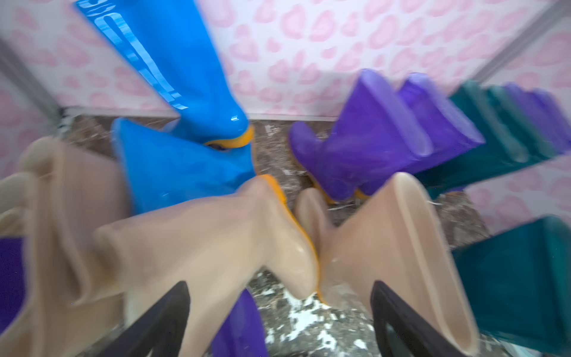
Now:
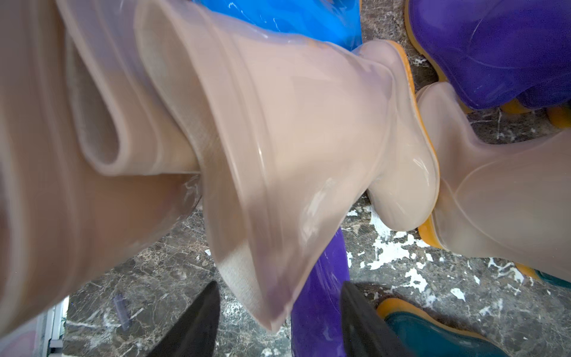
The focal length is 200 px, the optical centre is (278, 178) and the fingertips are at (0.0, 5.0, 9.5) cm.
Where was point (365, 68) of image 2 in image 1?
[241, 202]
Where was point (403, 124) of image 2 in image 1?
[278, 225]
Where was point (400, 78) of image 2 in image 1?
[270, 198]
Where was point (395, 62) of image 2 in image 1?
[265, 189]
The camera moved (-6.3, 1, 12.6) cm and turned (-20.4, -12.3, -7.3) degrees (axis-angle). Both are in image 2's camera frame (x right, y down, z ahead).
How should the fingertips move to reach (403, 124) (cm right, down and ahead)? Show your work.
In image 1: (278, 225)
Lens distortion: small
Corrected for the turn = (278, 225) rotated by (20.4, 12.3, 7.3) degrees = (320, 155)
Parallax in x = 320 - 403 = -83 px
Pixels from centre = 320 - 278 = 42 px
Depth = (focal length · move right - pixels from centre · move ahead) / parallax = (200 · (-6.3) - 42 · 12.6) / (-83) = (-1260 - 529.2) / (-83) = -1789.2 / (-83) = 21.6 cm
Right of the camera ≈ 13.5 cm
Down from the camera ≈ -5.4 cm
From the fingertips = (right, down, depth) - fingertips = (13.5, -5.4, 21.6) - (0.0, 5.0, 9.5) = (13.5, -10.4, 12.1) cm
Between the fingers? no
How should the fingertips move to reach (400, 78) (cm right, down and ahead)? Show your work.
In image 1: (270, 198)
Lens distortion: small
Corrected for the turn = (270, 198) rotated by (20.4, 12.3, 7.3) degrees = (316, 127)
Parallax in x = 316 - 400 = -84 px
Pixels from centre = 316 - 278 = 38 px
Depth = (focal length · move right - pixels from centre · move ahead) / parallax = (200 · (-6.3) - 38 · 12.6) / (-84) = (-1260 - 478.8) / (-84) = -1738.8 / (-84) = 20.7 cm
Right of the camera ≈ 12.6 cm
Down from the camera ≈ -9.7 cm
From the fingertips = (right, down, depth) - fingertips = (12.6, -9.7, 20.7) - (0.0, 5.0, 9.5) = (12.6, -14.7, 11.2) cm
Between the fingers? no
